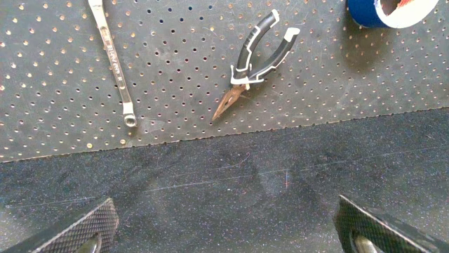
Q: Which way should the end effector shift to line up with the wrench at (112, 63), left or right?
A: Left
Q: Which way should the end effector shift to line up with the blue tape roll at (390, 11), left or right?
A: Right
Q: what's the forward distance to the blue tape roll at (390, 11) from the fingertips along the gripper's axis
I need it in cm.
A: Roughly 29.8 centimeters
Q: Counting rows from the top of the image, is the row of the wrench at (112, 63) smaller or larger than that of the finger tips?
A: Smaller
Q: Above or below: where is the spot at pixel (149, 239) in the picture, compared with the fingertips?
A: Below
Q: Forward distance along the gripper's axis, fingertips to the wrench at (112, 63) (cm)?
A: Roughly 22.5 centimeters
